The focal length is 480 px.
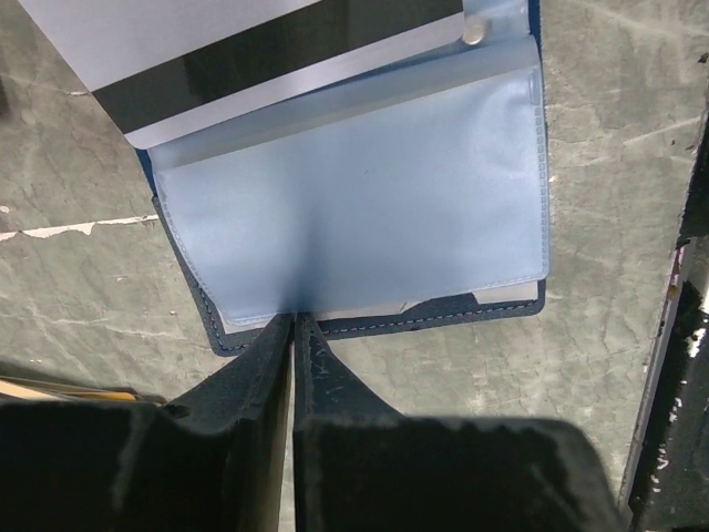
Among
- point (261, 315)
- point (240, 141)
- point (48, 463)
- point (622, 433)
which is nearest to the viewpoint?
point (48, 463)

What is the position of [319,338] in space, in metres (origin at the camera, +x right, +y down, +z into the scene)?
(-0.009, 0.018, 0.118)

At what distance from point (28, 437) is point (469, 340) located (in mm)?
140

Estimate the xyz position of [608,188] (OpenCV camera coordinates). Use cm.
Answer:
(6.7, -2.0, 13.3)

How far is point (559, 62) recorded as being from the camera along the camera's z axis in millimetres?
118

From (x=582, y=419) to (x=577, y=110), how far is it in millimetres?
107

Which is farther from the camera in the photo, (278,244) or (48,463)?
(278,244)

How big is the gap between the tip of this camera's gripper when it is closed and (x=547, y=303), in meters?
0.078

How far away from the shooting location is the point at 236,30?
0.329 ft

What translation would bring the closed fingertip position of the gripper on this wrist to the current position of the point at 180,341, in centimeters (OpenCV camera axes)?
(-4.0, 0.7, 0.9)

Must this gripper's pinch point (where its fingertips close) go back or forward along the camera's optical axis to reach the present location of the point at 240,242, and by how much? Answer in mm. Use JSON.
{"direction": "back", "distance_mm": 20}

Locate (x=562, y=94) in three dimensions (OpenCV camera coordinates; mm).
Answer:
(51, -42, 122)

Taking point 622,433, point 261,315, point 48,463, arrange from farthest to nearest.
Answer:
point 622,433 > point 261,315 > point 48,463

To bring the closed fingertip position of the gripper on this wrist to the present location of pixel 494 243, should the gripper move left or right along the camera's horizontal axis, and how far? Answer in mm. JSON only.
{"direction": "right", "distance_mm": 54}

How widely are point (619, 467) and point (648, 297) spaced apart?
74 mm

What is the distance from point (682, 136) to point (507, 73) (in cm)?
5.5

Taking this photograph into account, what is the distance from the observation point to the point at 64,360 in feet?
0.532

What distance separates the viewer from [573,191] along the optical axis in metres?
0.133

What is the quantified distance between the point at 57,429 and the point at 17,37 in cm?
12.6

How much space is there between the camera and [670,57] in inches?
4.64

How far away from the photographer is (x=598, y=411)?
171mm

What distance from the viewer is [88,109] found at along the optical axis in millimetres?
122

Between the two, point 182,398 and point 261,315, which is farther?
point 261,315

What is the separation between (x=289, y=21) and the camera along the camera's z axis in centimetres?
9.9

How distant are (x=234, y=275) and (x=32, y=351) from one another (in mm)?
89

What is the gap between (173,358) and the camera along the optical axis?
0.528 ft
